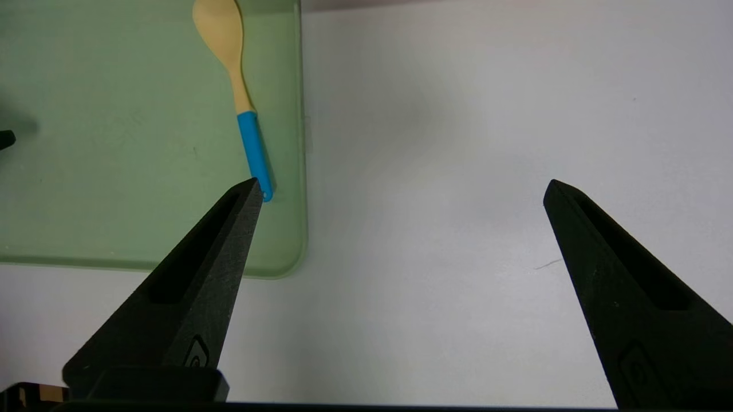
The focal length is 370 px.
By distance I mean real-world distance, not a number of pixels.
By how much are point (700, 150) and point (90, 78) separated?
517 millimetres

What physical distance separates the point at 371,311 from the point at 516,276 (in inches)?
4.87

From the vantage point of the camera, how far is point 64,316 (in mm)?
392

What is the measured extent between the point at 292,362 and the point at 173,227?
170 mm

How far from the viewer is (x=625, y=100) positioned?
268 mm

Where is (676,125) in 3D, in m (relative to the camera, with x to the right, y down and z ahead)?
(0.219, -0.060, 0.263)

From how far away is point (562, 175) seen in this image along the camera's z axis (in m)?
0.28

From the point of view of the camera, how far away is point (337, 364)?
33.5 cm

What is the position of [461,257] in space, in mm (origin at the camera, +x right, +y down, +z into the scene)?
(75, 40, 303)

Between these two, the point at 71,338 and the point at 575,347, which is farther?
the point at 71,338

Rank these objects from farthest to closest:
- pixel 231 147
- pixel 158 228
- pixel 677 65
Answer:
1. pixel 158 228
2. pixel 231 147
3. pixel 677 65

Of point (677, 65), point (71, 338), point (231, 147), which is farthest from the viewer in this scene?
point (71, 338)

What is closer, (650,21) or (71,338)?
(650,21)

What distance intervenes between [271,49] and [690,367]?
32.9 cm

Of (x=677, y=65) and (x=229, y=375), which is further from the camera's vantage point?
(x=229, y=375)

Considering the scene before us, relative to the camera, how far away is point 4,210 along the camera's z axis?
39.0 cm

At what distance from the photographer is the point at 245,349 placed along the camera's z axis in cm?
35.2

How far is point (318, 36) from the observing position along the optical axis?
1.007ft

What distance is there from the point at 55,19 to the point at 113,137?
12.4 cm

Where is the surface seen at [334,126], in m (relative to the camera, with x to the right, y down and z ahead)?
(-0.029, -0.069, 0.312)

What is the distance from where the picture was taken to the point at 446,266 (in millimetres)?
306

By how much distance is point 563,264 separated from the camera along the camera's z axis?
0.29 meters

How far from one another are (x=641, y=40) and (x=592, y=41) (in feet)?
0.10
